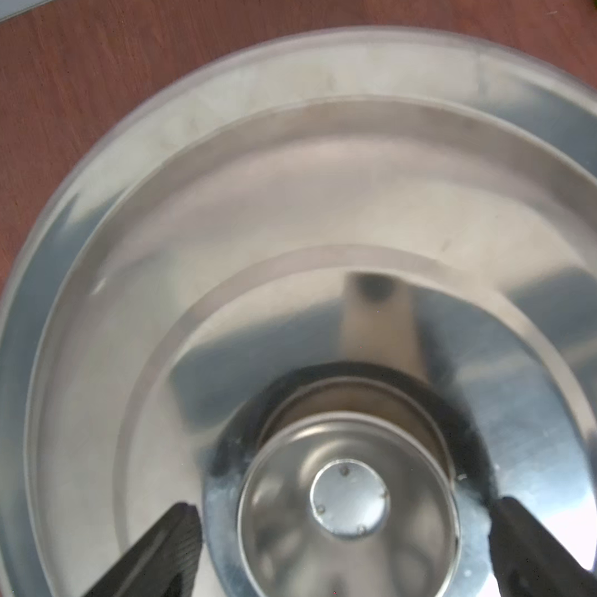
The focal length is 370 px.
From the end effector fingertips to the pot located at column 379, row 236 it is 2.7in.
